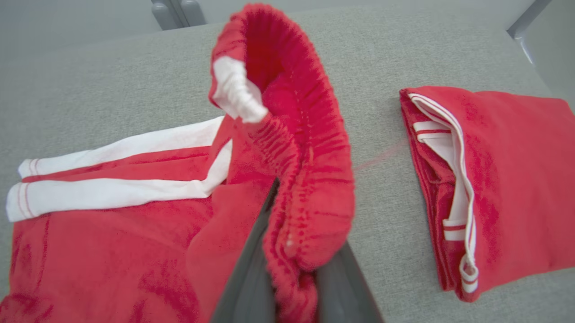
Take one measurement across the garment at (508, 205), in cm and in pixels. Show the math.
Actual size ≈ 16.0 cm
Edge pixels: (483, 92), (524, 276)
Size in pixels = √((524 - 483)² + (276 - 92)²) = 189 px
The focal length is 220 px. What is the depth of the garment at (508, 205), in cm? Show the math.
Distance from the camera = focal length · actual size / size in pixels = 220 · 16.0 / 189 = 18.6 cm
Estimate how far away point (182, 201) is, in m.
0.179
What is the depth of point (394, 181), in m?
0.195
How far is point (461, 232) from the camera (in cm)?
16.1
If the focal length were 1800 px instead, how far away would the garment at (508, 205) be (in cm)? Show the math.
Distance from the camera = focal length · actual size / size in pixels = 1800 · 16.0 / 189 = 152.4 cm
